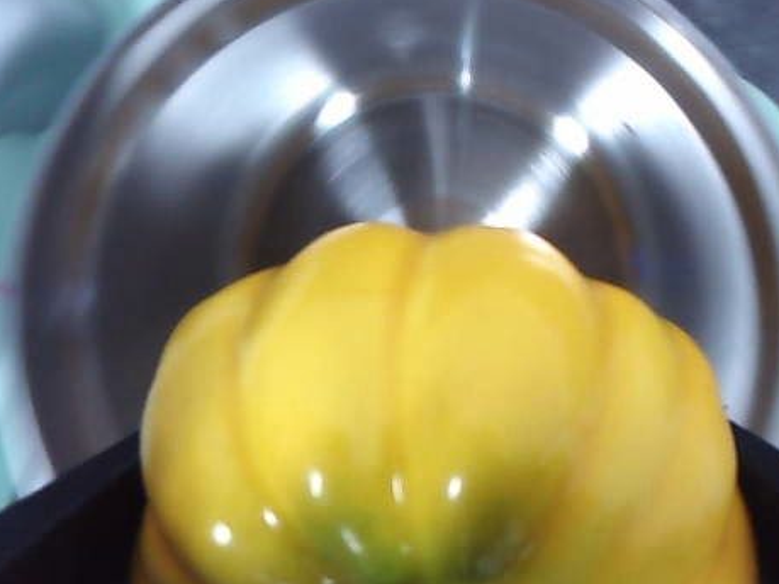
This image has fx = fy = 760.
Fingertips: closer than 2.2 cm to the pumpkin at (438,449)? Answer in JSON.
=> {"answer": false}
